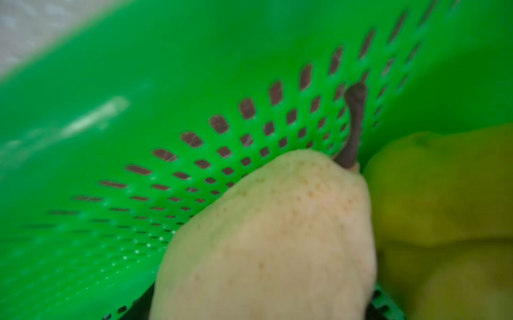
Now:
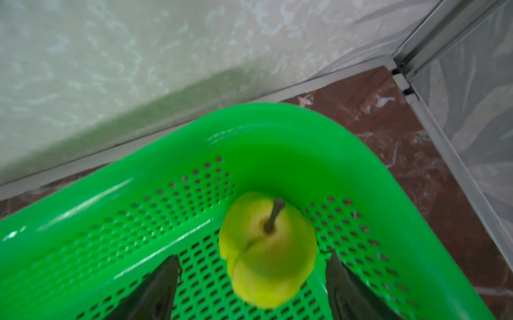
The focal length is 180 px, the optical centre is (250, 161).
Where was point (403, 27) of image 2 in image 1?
out of view
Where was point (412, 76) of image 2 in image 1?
out of view
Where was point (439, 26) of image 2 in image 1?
out of view
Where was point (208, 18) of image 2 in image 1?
out of view
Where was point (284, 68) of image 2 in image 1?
out of view
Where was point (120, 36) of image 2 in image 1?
out of view
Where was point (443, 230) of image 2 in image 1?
out of view
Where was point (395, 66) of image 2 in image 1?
out of view
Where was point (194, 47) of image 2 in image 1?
out of view
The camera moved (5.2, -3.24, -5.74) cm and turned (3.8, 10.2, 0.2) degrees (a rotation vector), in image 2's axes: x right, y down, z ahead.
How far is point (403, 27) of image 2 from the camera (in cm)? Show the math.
Match in image 1: out of view, so can't triangulate
Depth by eye: about 20.5 cm
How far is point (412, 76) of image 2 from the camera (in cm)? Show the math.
Match in image 1: out of view, so can't triangulate
Depth by eye: about 23.8 cm
